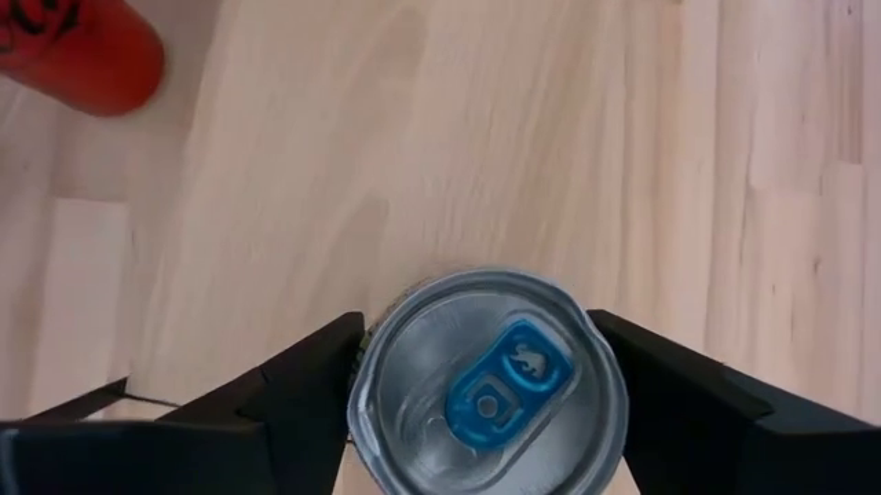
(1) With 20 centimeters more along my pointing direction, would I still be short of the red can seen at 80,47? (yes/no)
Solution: No.
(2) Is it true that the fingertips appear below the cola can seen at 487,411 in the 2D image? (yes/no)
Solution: No.
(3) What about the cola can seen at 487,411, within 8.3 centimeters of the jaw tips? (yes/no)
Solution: Yes.
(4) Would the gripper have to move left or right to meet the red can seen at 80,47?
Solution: Left.
